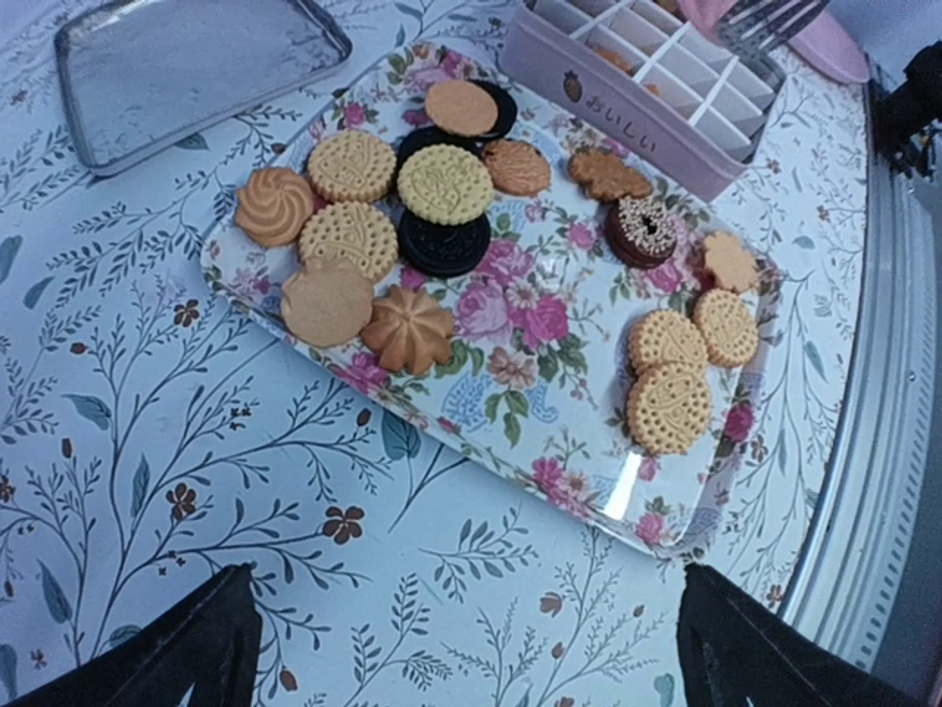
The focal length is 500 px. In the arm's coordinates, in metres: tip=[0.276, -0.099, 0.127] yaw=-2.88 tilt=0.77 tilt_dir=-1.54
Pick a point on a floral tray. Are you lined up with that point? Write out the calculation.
Floral tray: at (527, 394)
Going straight down, the gripper lands at: (408, 545)
Error right in the image ≈ 0.056 m
Error up in the image ≈ 0.071 m
Image right, in the arm's axes = (cos(yaw), sin(yaw)) = (cos(-2.88), sin(-2.88)) = (-0.966, -0.259)
Image up, in the arm's axes = (-sin(yaw), cos(yaw)) = (0.259, -0.966)
Move = error right · image right + error up · image up = 0.056 · (-0.966, -0.259) + 0.071 · (0.259, -0.966) = (-0.036, -0.083) m
New position = tip + move = (0.276, -0.099) + (-0.036, -0.083) = (0.240, -0.182) m
Distance to move = √((-0.036)² + (-0.083)²) = 0.090 m
Lined up (within 0.02 m)? 0.090 ≥ 0.02, so no
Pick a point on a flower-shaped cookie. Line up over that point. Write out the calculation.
Flower-shaped cookie: at (409, 330)
Going straight down, the gripper lands at: (408, 545)
Error right in the image ≈ -0.003 m
Error up in the image ≈ 0.095 m
Image right, in the arm's axes = (cos(yaw), sin(yaw)) = (cos(-2.88), sin(-2.88)) = (-0.966, -0.259)
Image up, in the arm's axes = (-sin(yaw), cos(yaw)) = (0.259, -0.966)
Move = error right · image right + error up · image up = -0.003 · (-0.966, -0.259) + 0.095 · (0.259, -0.966) = (0.028, -0.091) m
New position = tip + move = (0.276, -0.099) + (0.028, -0.091) = (0.304, -0.190) m
Distance to move = √(0.028² + (-0.091)²) = 0.095 m
Already lined up (within 0.02 m)? 0.095 ≥ 0.02, so no
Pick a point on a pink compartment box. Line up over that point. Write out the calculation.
Pink compartment box: at (692, 106)
Going straight down, the gripper lands at: (408, 545)
Error right in the image ≈ 0.167 m
Error up in the image ≈ 0.251 m
Image right, in the arm's axes = (cos(yaw), sin(yaw)) = (cos(-2.88), sin(-2.88)) = (-0.966, -0.259)
Image up, in the arm's axes = (-sin(yaw), cos(yaw)) = (0.259, -0.966)
Move = error right · image right + error up · image up = 0.167 · (-0.966, -0.259) + 0.251 · (0.259, -0.966) = (-0.096, -0.286) m
New position = tip + move = (0.276, -0.099) + (-0.096, -0.286) = (0.180, -0.385) m
Distance to move = √((-0.096)² + (-0.286)²) = 0.302 m
Already lined up (within 0.02 m)? 0.302 ≥ 0.02, so no
